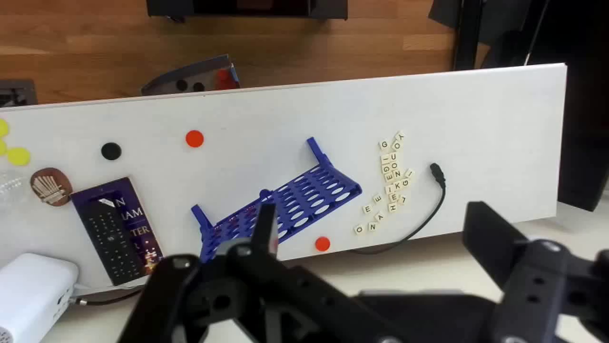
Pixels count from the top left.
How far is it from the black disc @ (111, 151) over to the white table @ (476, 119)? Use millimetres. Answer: approximately 740 millimetres
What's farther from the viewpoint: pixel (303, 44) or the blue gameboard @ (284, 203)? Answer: pixel (303, 44)
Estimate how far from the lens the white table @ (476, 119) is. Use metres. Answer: approximately 0.764 metres
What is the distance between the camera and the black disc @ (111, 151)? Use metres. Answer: approximately 0.631 metres
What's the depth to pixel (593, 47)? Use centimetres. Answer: approximately 105.7 centimetres
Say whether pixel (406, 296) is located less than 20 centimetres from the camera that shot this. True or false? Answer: true
